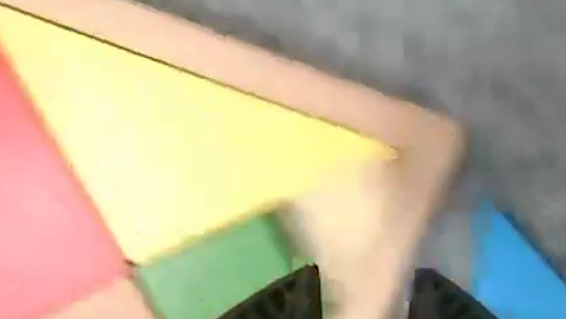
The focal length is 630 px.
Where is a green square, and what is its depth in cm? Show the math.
Location: (215, 272)
Edge pixels: (152, 309), (282, 226)
Span in the image = sqrt((282 - 152)^2 + (309 - 226)^2) = 154 px
Physical span ≈ 4.1 cm
Distance = focal length * physical span / span in the image = 630 * 4.1 / 154 = 16.8 cm
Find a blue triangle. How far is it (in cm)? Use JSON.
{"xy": [526, 272], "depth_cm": 16.6}
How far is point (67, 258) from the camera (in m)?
0.16
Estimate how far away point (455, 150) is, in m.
0.15
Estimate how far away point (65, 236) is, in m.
0.16
